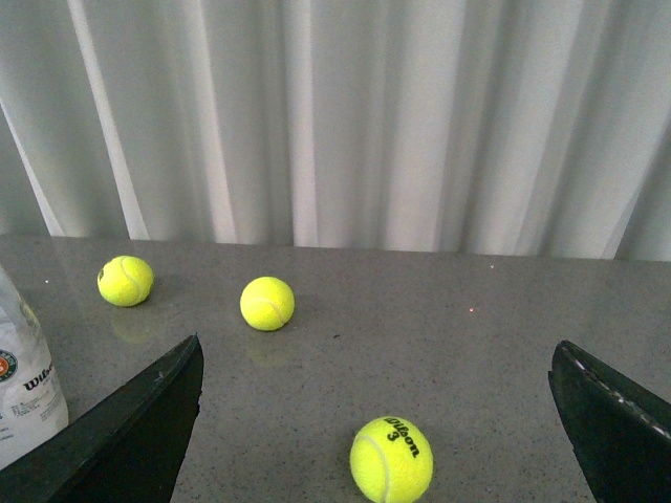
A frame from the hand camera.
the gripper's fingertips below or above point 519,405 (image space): above
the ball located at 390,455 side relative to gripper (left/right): right
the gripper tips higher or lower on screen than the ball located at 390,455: higher
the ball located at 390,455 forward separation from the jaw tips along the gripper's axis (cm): 12
